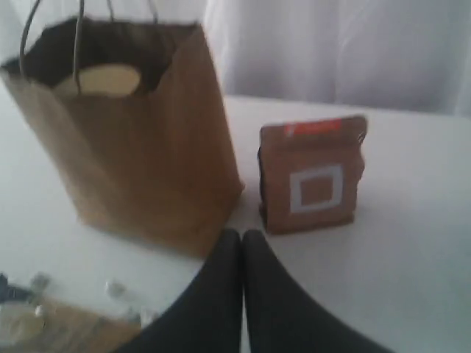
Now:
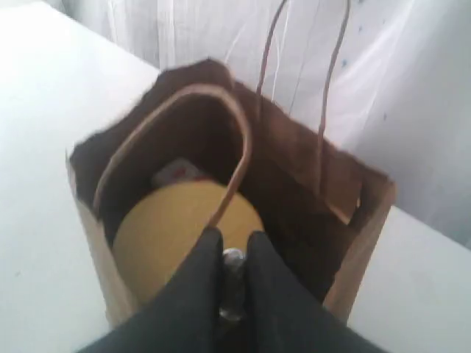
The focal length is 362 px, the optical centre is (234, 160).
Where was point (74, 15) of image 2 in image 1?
out of view
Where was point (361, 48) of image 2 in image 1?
out of view
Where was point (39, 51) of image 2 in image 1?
out of view
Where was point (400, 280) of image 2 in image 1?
hidden
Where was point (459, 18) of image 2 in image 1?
out of view
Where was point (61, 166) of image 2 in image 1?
out of view
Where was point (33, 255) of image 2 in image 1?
out of view
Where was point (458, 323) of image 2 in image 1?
hidden
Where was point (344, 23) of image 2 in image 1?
out of view
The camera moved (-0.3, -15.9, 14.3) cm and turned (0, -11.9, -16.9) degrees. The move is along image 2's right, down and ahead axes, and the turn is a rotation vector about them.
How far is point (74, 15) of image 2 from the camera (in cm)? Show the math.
Same point in image 1: out of view, so can't triangulate
Depth by eye ≈ 129.9 cm
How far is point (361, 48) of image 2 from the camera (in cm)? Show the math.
Same point in image 1: out of view, so can't triangulate
Depth by eye ≈ 64.4 cm
